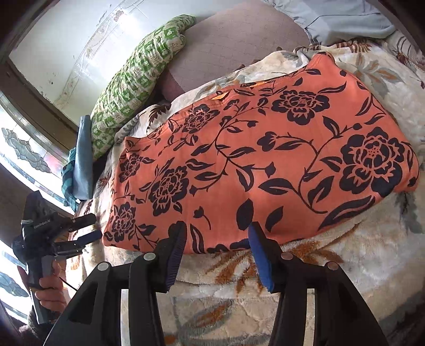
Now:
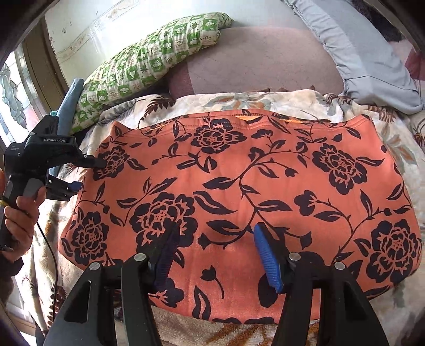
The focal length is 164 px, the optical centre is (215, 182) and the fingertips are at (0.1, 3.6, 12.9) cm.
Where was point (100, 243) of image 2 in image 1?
[131, 221]
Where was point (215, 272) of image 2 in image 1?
[203, 210]
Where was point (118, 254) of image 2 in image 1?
[142, 221]
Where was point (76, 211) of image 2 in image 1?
[113, 209]
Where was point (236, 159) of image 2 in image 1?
[211, 129]
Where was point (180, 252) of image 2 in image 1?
[179, 203]
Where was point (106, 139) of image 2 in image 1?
[123, 152]
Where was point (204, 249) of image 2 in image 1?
[193, 195]
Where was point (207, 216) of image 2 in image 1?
[195, 173]
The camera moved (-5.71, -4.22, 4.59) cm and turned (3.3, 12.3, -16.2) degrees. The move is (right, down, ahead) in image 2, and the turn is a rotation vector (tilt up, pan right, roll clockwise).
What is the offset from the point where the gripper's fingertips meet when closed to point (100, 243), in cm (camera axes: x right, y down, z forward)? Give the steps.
In image 1: (131, 221)
Lens distortion: too large to triangulate
Depth by eye ≈ 13.9 cm
Right of the camera ≈ -12.8 cm
Down from the camera ≈ 6.8 cm
From the fingertips = (right, down, depth) - fingertips = (-12.8, 6.8, 13.9) - (0.1, 3.6, 12.9) = (-12.9, 3.2, 1.0) cm
Between the fingers? no
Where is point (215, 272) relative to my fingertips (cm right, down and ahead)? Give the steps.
In image 1: (203, 210)
Lens distortion: too large to triangulate
Depth by eye ≈ 11.6 cm
Right of the camera ≈ 0.0 cm
Down from the camera ≈ 7.1 cm
From the fingertips = (right, down, depth) - fingertips = (0.0, 7.1, 11.6) - (0.1, 3.6, 12.9) = (-0.1, 3.5, -1.3) cm
Between the fingers? no
